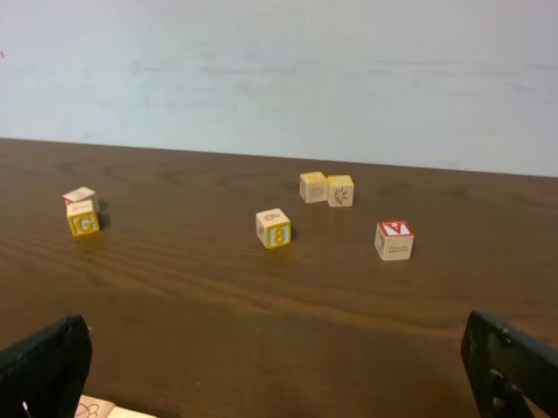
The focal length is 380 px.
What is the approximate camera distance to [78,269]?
0.389 metres

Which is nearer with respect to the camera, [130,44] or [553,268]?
[553,268]

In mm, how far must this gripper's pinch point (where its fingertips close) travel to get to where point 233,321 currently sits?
240

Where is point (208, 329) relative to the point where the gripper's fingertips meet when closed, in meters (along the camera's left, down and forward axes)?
(0.057, 0.067, 0.222)

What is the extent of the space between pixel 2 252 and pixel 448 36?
0.605 m

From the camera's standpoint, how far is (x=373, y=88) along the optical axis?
54.3cm

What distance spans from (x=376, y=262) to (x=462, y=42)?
1.055 ft

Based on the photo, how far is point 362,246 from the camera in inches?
16.19

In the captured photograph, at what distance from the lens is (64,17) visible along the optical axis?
0.607 meters

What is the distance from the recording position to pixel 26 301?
1.146 ft

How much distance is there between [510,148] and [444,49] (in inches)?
6.69

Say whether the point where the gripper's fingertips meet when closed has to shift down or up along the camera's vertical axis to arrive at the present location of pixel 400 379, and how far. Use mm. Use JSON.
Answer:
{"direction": "down", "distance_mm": 88}

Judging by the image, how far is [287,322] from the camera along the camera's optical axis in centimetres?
32.2

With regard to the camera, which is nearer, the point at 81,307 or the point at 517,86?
the point at 81,307

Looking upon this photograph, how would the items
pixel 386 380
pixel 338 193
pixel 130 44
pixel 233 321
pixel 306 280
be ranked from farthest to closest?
pixel 130 44 > pixel 338 193 > pixel 306 280 > pixel 233 321 > pixel 386 380

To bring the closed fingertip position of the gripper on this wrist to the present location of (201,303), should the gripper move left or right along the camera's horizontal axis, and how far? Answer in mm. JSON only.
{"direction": "left", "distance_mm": 68}

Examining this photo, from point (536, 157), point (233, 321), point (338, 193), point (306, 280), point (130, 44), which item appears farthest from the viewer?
point (130, 44)

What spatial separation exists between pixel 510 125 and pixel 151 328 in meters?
0.522

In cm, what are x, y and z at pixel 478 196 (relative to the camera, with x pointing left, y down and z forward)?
(-26.0, -1.6, 49.8)

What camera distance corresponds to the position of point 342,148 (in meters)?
0.598

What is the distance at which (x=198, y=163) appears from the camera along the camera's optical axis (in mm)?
619

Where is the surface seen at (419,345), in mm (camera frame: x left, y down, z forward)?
(-110, 108, 299)

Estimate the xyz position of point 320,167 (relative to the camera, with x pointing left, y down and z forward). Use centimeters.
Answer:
(-6.4, -6.4, 59.1)

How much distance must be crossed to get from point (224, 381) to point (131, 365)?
0.075m

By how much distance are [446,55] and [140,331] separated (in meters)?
0.495

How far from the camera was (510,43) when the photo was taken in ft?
1.572
